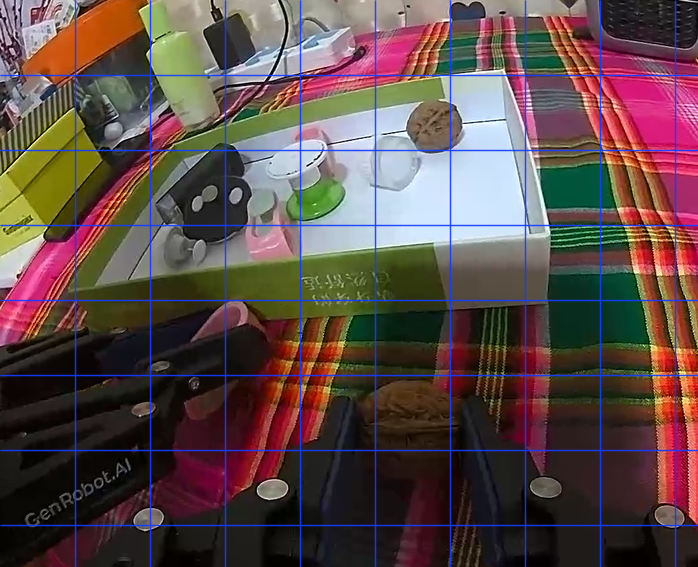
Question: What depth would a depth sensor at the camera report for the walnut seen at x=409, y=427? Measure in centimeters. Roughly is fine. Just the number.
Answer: 10

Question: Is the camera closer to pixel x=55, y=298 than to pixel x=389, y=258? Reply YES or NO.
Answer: NO

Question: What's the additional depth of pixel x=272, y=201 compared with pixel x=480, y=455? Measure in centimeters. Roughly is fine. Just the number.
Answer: 12

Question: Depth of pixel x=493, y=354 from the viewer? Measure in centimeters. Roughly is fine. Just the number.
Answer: 14

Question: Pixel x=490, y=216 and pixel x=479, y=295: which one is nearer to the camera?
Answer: pixel x=479, y=295

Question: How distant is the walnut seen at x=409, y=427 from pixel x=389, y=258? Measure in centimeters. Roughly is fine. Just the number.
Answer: 6

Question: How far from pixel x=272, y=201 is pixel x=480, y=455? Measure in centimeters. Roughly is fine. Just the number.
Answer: 16

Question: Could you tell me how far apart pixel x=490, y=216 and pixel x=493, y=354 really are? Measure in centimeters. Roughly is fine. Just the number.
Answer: 7

